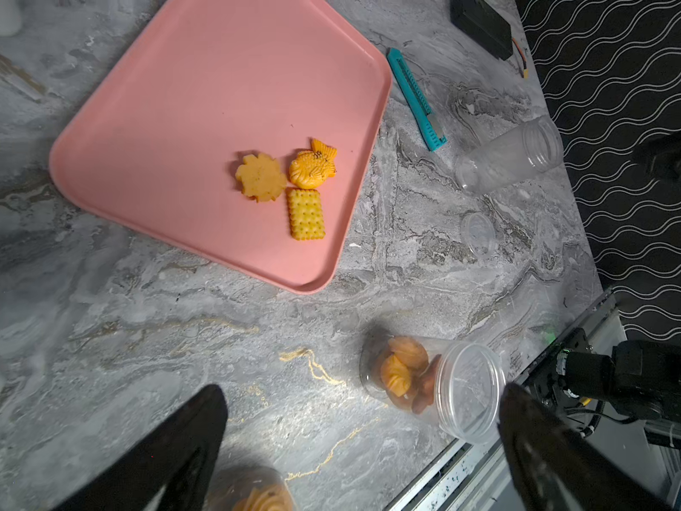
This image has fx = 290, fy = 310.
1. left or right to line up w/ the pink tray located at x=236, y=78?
left
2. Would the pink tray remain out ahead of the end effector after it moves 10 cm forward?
yes
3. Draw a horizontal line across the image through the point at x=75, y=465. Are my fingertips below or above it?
above
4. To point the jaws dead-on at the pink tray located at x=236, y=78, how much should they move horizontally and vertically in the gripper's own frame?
left 12.1 cm; up 9.5 cm
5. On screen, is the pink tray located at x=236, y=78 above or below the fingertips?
above
